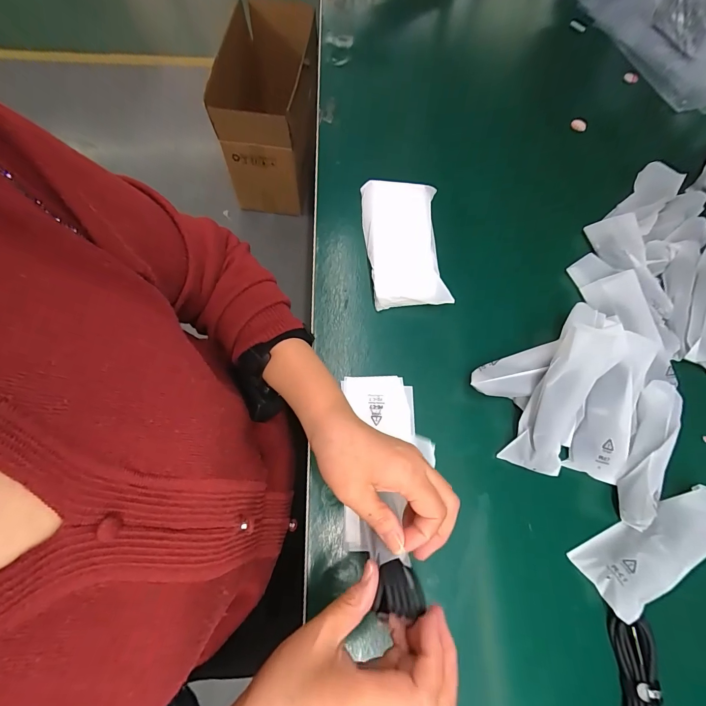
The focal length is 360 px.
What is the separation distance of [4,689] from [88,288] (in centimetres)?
17.3

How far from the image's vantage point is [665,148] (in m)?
0.667

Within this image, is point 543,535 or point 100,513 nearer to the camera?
point 100,513

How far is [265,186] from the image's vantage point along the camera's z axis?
1.361 m

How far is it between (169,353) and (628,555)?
423mm

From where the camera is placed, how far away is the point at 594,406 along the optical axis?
36.6 centimetres

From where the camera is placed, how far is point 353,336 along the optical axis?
41.1 centimetres

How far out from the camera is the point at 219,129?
1155mm

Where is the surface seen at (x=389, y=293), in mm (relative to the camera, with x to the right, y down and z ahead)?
(41, -68, 407)

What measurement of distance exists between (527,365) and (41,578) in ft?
1.262

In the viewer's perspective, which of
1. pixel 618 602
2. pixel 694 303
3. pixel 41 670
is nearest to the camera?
pixel 41 670

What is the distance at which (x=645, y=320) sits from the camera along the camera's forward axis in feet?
1.320

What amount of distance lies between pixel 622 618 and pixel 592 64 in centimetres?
88.7

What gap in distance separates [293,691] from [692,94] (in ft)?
3.370

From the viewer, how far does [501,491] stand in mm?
360

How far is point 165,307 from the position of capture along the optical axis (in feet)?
0.811

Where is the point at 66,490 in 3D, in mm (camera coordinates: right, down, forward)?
(-130, 62, 162)

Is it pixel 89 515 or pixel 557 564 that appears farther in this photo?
pixel 557 564

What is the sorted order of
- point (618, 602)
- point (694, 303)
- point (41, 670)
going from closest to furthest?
1. point (41, 670)
2. point (618, 602)
3. point (694, 303)

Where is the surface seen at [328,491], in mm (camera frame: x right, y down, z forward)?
(-24, 136, 351)

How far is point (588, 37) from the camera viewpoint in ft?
2.078

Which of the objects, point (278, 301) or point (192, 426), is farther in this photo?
point (278, 301)
